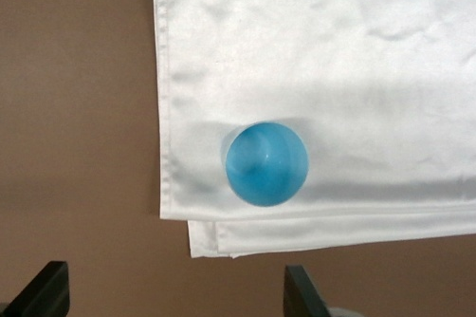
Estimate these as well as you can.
> Report the horizontal and vertical correction that brings the gripper in line with the blue cup at (267, 159). A rough figure will do.
It needs 8 centimeters right and 2 centimeters up.
> Please report the distance between the lens and the blue cup at (267, 159). A rough figure will do.
I'd say 38 centimeters.
